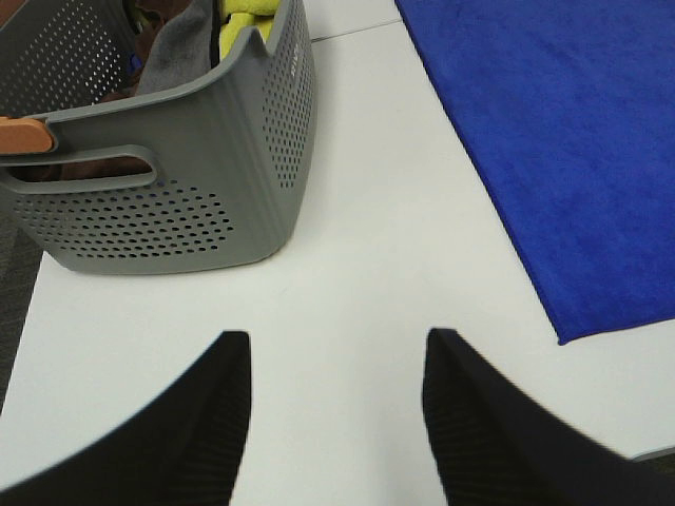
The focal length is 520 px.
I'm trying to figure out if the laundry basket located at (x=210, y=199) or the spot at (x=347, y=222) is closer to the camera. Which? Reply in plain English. That would be the laundry basket located at (x=210, y=199).
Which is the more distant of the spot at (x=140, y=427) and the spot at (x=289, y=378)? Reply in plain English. That would be the spot at (x=289, y=378).
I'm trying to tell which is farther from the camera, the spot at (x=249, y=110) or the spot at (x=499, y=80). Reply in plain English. the spot at (x=499, y=80)
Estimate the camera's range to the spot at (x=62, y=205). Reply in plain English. Approximately 0.409 m.
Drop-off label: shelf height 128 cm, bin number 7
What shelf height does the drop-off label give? The label gives a shelf height of 128 cm.
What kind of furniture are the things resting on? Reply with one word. Table
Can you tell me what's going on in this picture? Two dark gripper fingers reach over a white table that holds a grey plastic basket of fabric items and a flat blue cloth.
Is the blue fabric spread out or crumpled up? The blue fabric is spread out flat.
